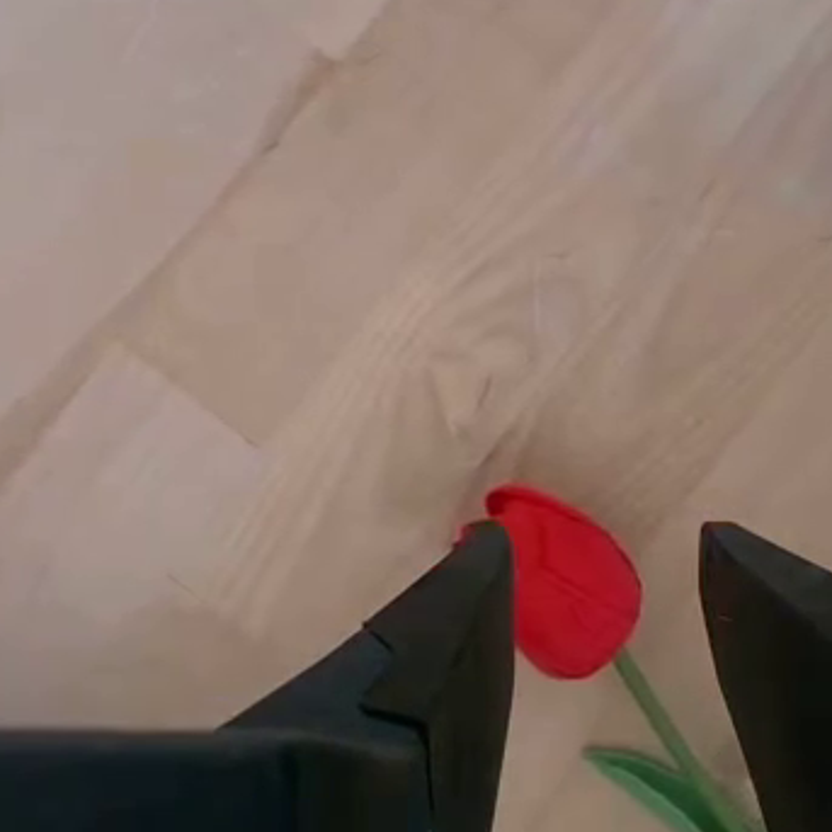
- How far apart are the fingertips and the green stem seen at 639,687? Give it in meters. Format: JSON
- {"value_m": 0.11}
